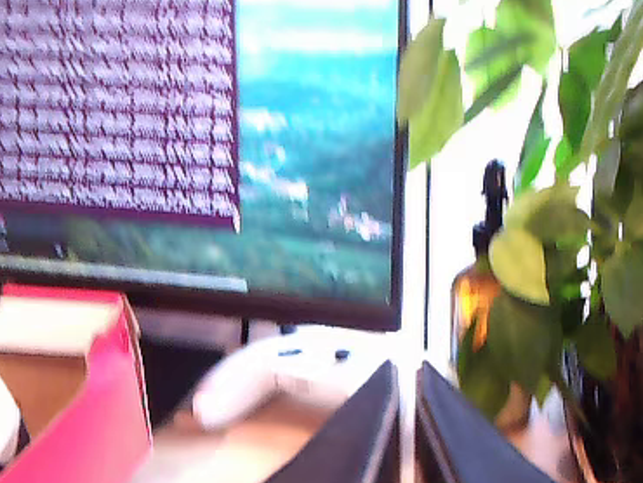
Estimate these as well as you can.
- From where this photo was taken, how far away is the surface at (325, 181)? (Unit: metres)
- About 0.463 metres.
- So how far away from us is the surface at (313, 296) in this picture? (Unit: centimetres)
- About 48.5 centimetres.
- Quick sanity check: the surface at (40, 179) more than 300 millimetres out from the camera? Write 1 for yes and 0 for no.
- 1
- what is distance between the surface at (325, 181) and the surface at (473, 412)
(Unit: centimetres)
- About 36.0 centimetres.
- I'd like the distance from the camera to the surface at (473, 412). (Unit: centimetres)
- About 10.9 centimetres.
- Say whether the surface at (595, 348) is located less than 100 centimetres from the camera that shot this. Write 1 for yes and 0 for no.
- 1
